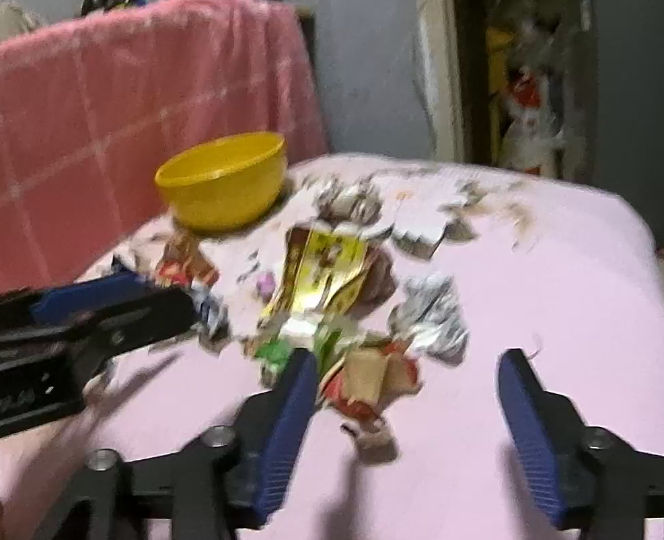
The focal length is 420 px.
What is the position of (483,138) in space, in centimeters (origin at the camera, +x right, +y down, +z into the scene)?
(56.9, -50.5, 145.1)

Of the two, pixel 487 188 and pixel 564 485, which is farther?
pixel 487 188

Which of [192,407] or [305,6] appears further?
[305,6]

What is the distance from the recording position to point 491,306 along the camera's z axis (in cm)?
21.3

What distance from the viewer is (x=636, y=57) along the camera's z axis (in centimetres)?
71.6

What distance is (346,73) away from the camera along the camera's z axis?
72.4 centimetres

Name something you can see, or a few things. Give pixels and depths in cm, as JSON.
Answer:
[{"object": "yellow packet", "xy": [326, 266], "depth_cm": 24.7}, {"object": "yellow bowl", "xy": [222, 179], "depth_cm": 34.8}]

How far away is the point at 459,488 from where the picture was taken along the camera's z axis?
13.4 centimetres

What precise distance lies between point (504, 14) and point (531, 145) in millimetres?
610

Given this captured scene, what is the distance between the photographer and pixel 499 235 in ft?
0.857

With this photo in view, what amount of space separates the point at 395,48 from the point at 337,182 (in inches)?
17.18

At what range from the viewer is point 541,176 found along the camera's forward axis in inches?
57.43

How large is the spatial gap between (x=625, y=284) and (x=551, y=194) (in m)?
0.133

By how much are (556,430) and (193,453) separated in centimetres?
7.5

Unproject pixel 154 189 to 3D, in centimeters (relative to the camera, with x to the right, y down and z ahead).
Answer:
(-20.6, -8.8, 43.8)

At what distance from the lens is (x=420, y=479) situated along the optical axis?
0.464 feet

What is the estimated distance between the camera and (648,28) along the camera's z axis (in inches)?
26.10

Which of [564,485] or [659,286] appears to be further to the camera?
[659,286]
